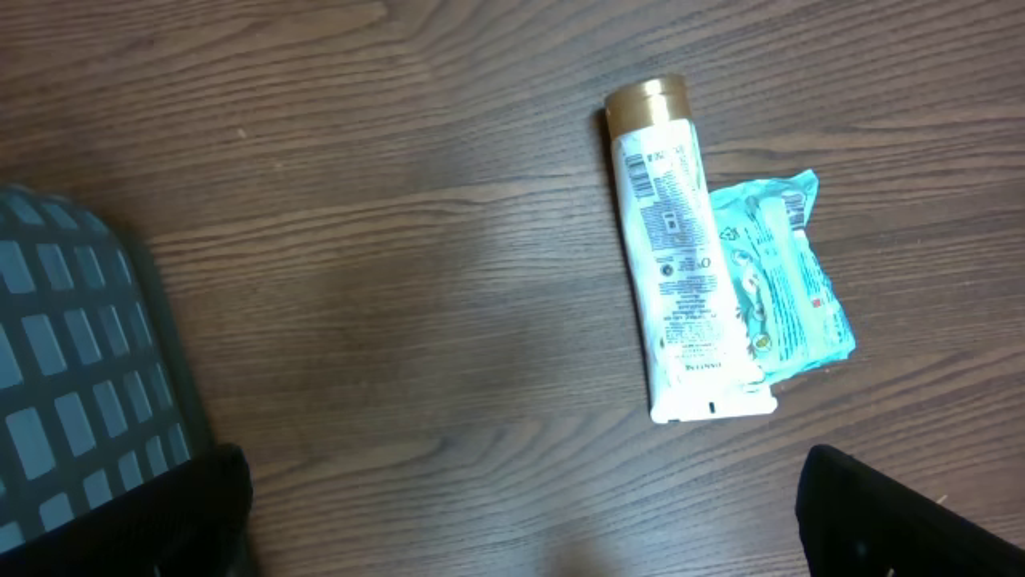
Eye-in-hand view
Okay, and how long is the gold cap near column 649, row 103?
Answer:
About 0.046 m
